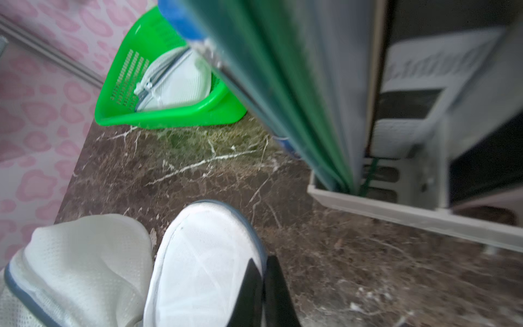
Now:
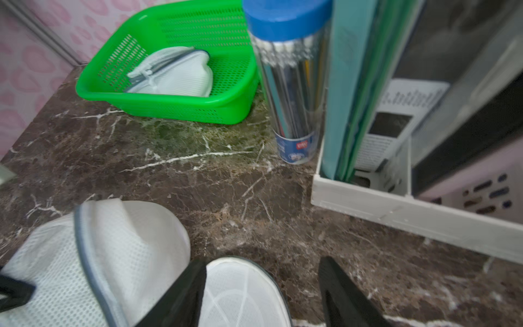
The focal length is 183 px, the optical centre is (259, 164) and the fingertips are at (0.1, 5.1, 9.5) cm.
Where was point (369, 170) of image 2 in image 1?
[397, 157]
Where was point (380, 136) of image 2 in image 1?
[398, 119]
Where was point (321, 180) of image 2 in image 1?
[316, 192]
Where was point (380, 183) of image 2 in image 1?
[414, 174]
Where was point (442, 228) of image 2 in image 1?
[509, 242]
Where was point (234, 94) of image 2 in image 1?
[221, 91]
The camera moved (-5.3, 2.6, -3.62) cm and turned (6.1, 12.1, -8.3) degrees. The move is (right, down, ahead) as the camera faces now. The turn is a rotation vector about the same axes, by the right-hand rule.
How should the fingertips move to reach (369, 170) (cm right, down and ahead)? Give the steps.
In image 1: (397, 157)
Lens distortion: small
Corrected for the turn = (397, 157) rotated by (-6.1, -12.1, 8.3) degrees = (343, 191)
Parallax in x = 343 - 369 = -26 px
Pixels from centre = 343 - 259 = 84 px
Depth = (focal length * move right - pixels from centre * move ahead) / parallax = (183 * (-5.3) - 84 * (-3.62)) / (-26) = (-969.9 - (-304.08)) / (-26) = -665.82 / (-26) = 25.6 cm
Right of the camera = (x - centre x) * depth / focal length = (369 - 259) * 25.6 / 183 = 15.4 cm
Down from the camera = (y - centre y) * depth / focal length = (170 - 164) * 25.6 / 183 = 0.8 cm
Offset = (right, down, depth) - fingertips = (15.4, 0.8, 25.6) - (0.1, 5.1, 9.5) = (15.3, -4.3, 16.1) cm
Is that point where the fingertips would close? no
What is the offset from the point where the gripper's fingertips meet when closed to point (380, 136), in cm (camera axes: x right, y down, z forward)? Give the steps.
In image 1: (398, 119)
Lens distortion: small
Corrected for the turn = (398, 119) rotated by (-6.1, -12.1, 8.3) degrees = (346, 158)
Parallax in x = 346 - 380 = -34 px
Pixels from centre = 346 - 259 = 87 px
Depth = (focal length * move right - pixels from centre * move ahead) / parallax = (183 * (-5.3) - 87 * (-3.62)) / (-34) = (-969.9 - (-314.94)) / (-34) = -654.96 / (-34) = 19.3 cm
Right of the camera ≈ 12.7 cm
Down from the camera ≈ -2.7 cm
Offset = (right, down, depth) - fingertips = (12.7, -2.7, 19.3) - (0.1, 5.1, 9.5) = (12.6, -7.8, 9.8) cm
Is that point where the fingertips would close? no
